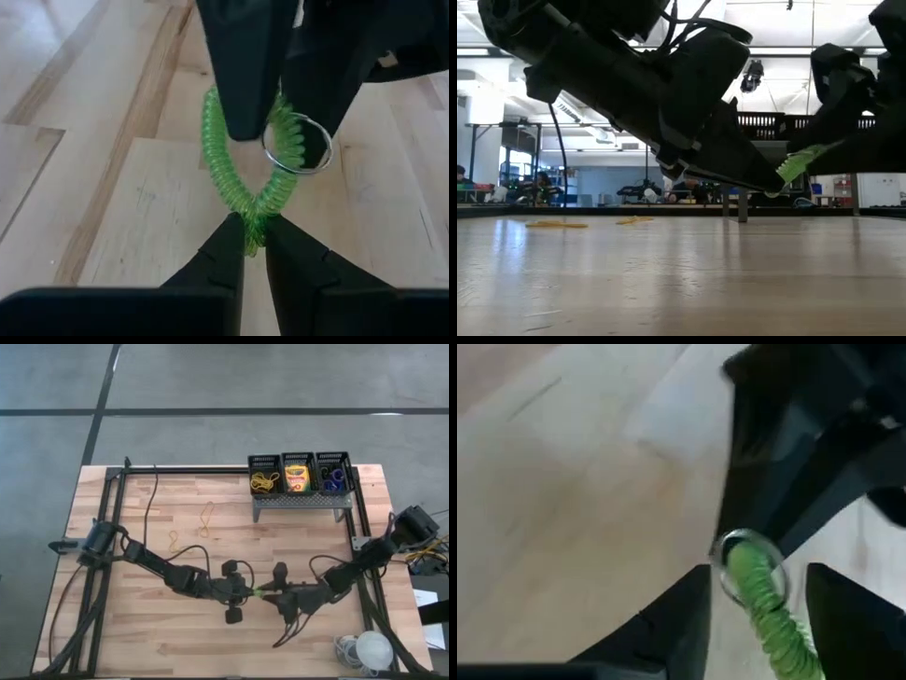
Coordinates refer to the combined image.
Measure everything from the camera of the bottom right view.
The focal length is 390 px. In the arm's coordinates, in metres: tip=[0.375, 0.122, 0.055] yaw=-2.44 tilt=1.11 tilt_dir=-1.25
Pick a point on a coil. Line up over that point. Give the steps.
Coil: pixel (777, 623)
Spot straight below the gripper: (651, 649)
Gap right in the image ≈ -0.001 m
Gap up in the image ≈ -0.012 m, after correcting for the viewing angle (in raw pixels, the point is above the landing spot)
Image right, in the arm's axes = (cos(yaw), sin(yaw)) = (cos(-2.44), sin(-2.44)) = (-0.764, -0.645)
Image up, in the arm's axes = (-sin(yaw), cos(yaw)) = (0.645, -0.764)
Move = gap right × image right + gap up × image up = -0.001 × (-0.764, -0.645) + (-0.012) × (0.645, -0.764) = (-0.007, 0.010) m
New position = tip + move = (0.375, 0.122) + (-0.007, 0.010) = (0.368, 0.132) m
Length of the move = √((-0.007)² + 0.010²) = 0.012 m
Lined up to begin with (within 0.02 m)? 0.012 < 0.02, so yes
